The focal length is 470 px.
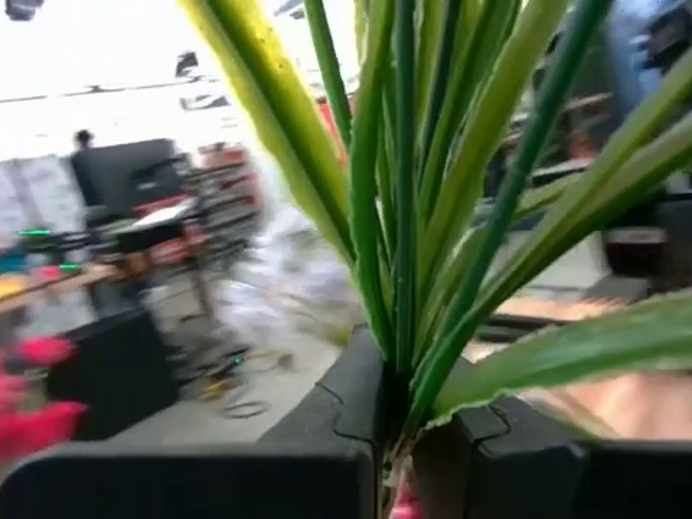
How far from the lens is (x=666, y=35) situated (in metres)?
0.475

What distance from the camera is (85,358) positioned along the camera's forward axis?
232.7 centimetres

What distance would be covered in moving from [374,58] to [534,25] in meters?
0.026

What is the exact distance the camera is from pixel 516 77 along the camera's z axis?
0.254ft

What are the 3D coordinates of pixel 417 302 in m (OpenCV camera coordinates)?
(0.014, 0.008, 0.090)

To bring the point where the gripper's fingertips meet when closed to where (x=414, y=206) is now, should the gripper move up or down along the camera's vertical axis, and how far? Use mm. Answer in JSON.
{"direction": "up", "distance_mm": 30}

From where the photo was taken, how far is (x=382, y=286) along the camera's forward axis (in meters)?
0.092

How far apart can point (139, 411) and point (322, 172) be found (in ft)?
9.137

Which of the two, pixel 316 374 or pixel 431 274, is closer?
pixel 431 274

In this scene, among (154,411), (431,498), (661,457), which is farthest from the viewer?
(154,411)

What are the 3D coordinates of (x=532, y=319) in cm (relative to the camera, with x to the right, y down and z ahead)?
(31.5, 10.1, 78.2)

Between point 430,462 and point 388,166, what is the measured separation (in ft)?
0.173

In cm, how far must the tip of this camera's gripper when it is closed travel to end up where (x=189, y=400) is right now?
277.5

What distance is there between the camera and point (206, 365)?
9.809 ft

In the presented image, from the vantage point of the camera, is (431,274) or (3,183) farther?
(3,183)

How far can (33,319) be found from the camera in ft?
8.628

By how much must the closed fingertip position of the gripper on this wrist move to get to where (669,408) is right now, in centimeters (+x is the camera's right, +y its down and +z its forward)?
(35.6, 14.9, 40.9)

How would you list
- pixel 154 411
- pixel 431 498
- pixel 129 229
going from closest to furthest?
pixel 431 498
pixel 154 411
pixel 129 229

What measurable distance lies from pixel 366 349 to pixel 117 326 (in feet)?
8.628

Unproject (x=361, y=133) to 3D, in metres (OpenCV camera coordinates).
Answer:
(0.003, -0.022, 0.083)

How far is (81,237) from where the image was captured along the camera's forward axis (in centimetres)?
294.1

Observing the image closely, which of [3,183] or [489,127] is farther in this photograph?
[3,183]

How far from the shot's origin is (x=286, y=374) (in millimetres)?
2683

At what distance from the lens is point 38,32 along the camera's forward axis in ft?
12.145

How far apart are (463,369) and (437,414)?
0.011m

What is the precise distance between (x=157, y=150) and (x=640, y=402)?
3192mm

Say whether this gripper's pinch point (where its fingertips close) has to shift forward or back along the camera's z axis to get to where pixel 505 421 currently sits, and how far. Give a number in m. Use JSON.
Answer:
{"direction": "back", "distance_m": 0.046}
